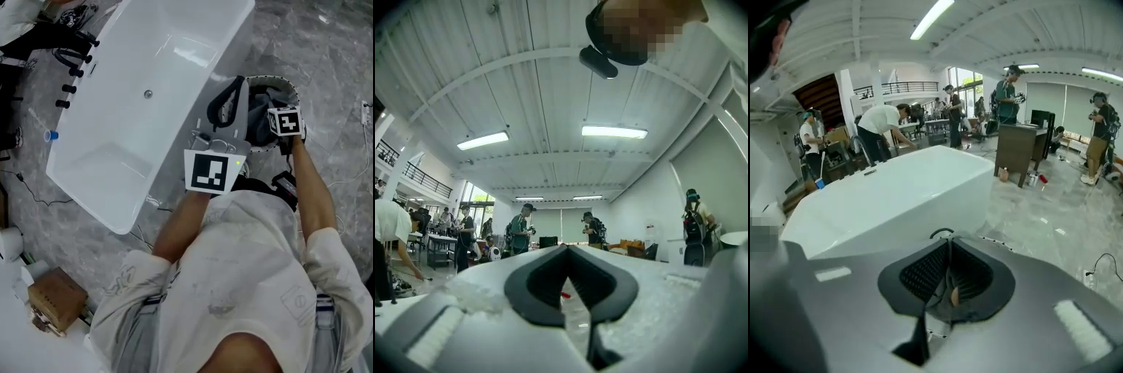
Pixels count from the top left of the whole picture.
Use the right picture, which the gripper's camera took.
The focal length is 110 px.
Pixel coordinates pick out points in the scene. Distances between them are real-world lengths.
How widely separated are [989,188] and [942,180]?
486mm

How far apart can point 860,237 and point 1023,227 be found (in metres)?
1.146

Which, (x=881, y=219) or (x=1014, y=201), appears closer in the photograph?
(x=881, y=219)

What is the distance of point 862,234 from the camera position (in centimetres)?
34.0

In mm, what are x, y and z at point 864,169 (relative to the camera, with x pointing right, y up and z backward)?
(-605, 132, -845)

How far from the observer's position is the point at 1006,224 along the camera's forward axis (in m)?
0.847

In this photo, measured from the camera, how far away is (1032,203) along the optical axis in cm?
95.3

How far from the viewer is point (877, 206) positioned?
0.925 meters

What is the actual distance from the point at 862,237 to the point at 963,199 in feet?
1.545

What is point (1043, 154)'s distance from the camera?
67.30 inches

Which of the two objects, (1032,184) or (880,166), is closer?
(880,166)

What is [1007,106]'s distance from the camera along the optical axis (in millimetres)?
1213

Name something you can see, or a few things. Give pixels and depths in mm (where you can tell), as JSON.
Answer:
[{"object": "bathtub", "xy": [890, 197], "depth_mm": 961}, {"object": "dark cabinet", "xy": [1017, 152], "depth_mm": 1046}, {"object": "cloth", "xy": [950, 302]}]

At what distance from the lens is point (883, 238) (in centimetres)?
39.3

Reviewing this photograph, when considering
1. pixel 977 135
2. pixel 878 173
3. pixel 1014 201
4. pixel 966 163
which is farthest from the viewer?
pixel 977 135

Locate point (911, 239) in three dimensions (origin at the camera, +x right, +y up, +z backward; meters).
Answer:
(-0.119, -0.241, -0.480)

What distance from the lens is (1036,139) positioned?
49.30 inches

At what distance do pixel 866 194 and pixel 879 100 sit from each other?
102.81 inches
